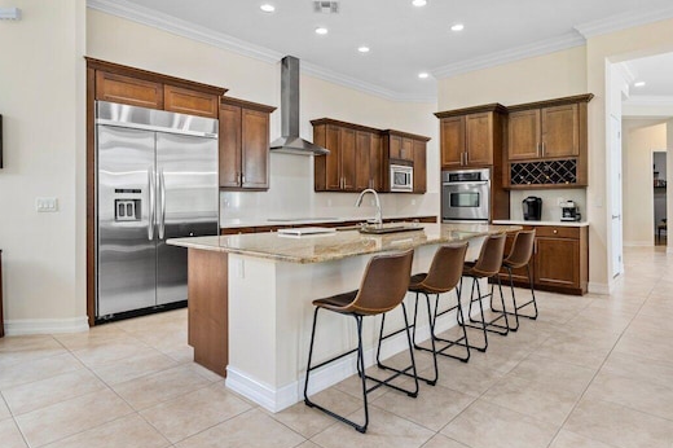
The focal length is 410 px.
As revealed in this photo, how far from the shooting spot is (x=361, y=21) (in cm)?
479

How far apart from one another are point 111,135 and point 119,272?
1.29m

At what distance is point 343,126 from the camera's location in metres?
6.48

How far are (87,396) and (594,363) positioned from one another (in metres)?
3.28

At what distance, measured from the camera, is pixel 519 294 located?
4928mm

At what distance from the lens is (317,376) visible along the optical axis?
2526 mm

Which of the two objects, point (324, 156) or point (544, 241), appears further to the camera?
point (324, 156)

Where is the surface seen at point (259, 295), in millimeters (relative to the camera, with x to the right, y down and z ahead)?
(-430, 405, 2393)

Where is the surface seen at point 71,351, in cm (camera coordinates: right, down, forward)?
(-200, 97, 332)

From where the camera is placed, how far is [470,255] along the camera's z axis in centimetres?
405

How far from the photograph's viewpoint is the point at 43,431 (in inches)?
86.1

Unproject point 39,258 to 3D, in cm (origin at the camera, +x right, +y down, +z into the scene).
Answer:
(-255, 29, 377)

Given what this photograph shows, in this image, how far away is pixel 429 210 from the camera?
848 cm

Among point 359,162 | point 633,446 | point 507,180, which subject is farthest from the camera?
point 359,162

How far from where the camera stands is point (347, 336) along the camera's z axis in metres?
2.74

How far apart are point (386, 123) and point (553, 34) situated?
340cm

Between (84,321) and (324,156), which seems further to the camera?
(324,156)

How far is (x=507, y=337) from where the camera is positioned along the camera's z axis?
11.2ft

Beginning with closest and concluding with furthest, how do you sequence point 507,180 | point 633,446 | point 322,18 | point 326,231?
point 633,446 → point 326,231 → point 322,18 → point 507,180

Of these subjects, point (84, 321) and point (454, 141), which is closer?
point (84, 321)

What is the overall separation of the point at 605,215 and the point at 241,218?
4.56 metres

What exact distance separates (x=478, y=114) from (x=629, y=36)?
1.87 meters

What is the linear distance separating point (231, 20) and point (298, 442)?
179 inches
